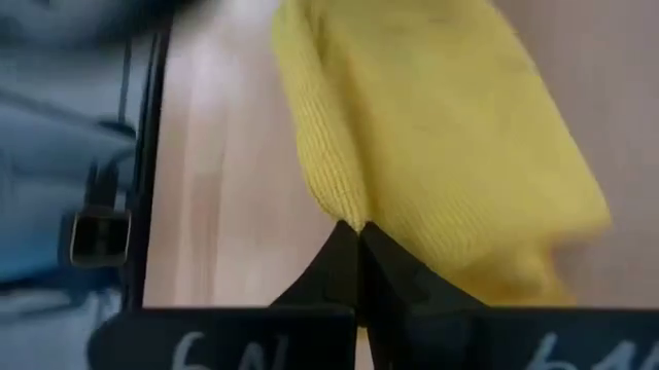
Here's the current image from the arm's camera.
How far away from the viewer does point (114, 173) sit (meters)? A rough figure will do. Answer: 0.30 m.
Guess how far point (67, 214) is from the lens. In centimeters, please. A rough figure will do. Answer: 27 cm.
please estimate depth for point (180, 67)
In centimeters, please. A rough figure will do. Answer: 31 cm.
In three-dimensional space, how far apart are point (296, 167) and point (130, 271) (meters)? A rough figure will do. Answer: 0.20 m.
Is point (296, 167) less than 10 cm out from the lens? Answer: No.
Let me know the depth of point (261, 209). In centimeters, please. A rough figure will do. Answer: 24 cm.
